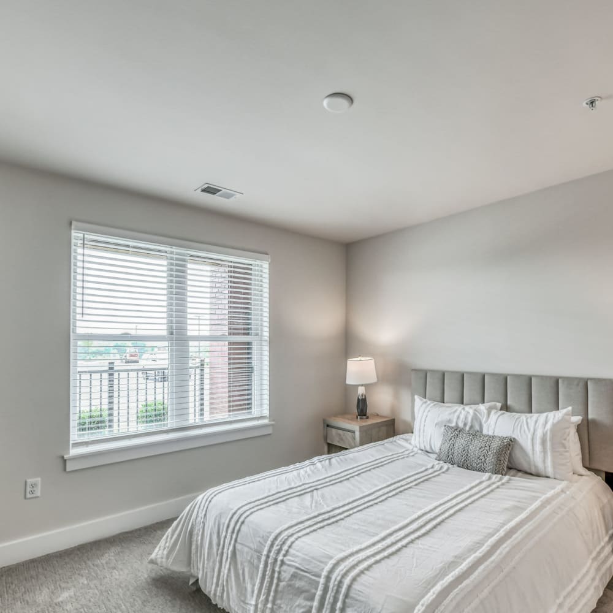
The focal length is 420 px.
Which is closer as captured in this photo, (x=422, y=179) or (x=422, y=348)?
(x=422, y=179)

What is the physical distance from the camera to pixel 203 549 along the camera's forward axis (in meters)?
2.17

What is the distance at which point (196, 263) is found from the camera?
11.7ft

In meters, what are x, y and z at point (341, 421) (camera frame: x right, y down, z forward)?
(0.34, 1.10, 4.04)

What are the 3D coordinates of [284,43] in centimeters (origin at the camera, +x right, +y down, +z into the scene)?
(-8, -102, 164)

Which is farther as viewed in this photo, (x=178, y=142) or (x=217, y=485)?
(x=217, y=485)

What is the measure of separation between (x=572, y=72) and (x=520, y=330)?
6.36 ft

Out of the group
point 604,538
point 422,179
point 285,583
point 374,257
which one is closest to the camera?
point 285,583

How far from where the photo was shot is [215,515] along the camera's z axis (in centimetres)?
217

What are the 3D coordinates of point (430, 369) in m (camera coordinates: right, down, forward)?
(1.12, 0.57, 3.85)

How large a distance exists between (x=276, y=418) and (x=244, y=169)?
2290 millimetres

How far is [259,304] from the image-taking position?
13.0 ft

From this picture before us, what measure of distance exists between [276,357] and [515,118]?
2.71 meters

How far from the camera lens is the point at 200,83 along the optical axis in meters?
1.88

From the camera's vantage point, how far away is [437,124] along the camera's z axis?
2.24 meters

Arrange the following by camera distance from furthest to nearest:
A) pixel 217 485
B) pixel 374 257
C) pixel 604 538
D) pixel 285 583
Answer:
1. pixel 374 257
2. pixel 217 485
3. pixel 604 538
4. pixel 285 583

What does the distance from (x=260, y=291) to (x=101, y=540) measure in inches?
89.4

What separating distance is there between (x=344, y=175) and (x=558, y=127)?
1.27 meters

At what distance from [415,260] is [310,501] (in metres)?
2.55

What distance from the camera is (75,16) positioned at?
1.49 meters

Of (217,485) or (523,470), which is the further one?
(217,485)

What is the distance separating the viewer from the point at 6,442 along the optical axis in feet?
8.62

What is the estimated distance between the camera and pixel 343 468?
2742 millimetres
